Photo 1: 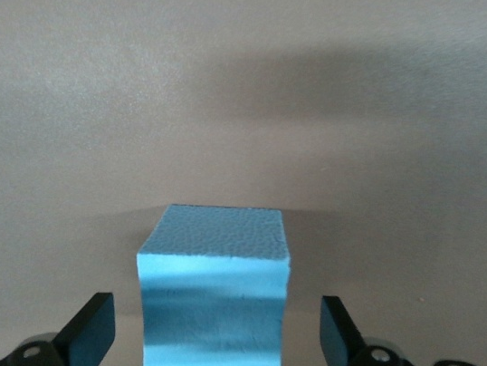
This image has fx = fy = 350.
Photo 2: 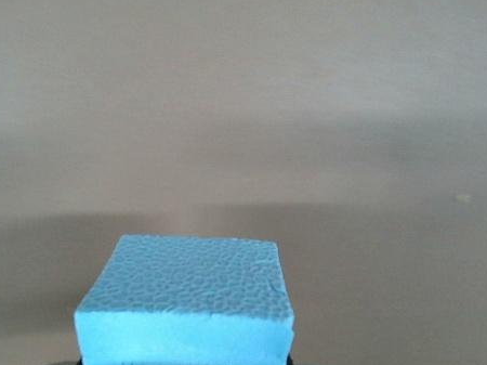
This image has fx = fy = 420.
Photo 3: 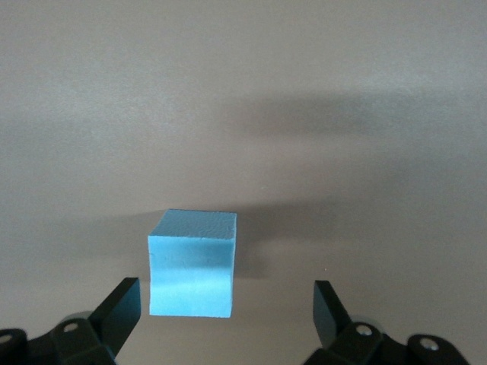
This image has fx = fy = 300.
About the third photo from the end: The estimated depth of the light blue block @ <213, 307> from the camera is 13.1cm.
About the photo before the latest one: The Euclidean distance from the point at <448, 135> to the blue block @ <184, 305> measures 23.0cm.
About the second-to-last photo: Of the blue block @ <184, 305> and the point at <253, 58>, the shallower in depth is the blue block @ <184, 305>.
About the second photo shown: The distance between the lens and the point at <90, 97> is 23.5cm.
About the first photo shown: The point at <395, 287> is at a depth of 19.2cm.
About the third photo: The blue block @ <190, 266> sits 19.7cm from the camera.
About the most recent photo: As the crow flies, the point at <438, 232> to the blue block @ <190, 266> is 21.4cm.
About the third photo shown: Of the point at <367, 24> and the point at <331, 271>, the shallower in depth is the point at <367, 24>.
